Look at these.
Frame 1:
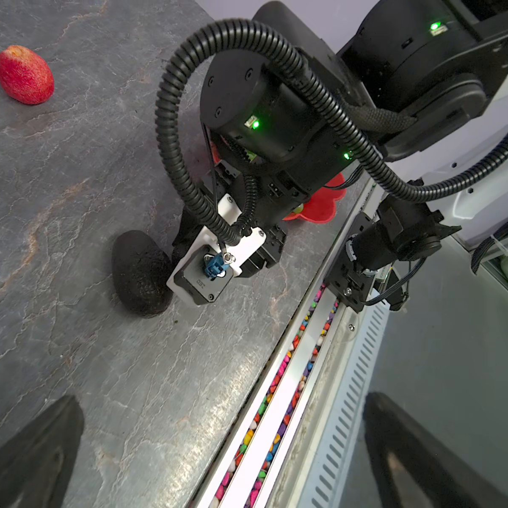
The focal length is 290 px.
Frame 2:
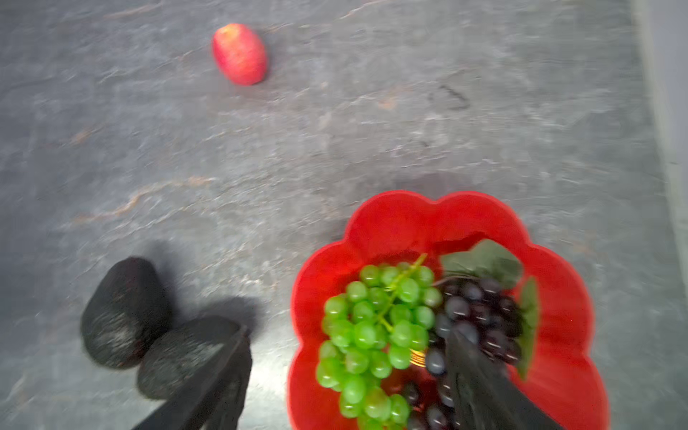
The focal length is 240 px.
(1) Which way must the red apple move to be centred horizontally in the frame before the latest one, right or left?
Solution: Right
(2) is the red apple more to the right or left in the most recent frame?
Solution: Left
